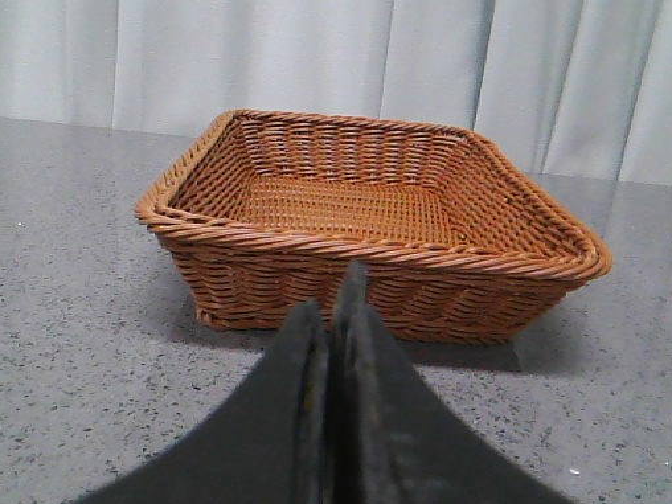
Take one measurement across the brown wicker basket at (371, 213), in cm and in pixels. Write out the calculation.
Physical size ≈ 24.2 cm
Edge pixels: (135, 213), (603, 242)
Apparent size = √((603 - 135)² + (242 - 213)²) = 469 px
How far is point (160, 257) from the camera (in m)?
0.436
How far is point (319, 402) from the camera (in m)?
0.091
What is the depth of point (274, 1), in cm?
74.0
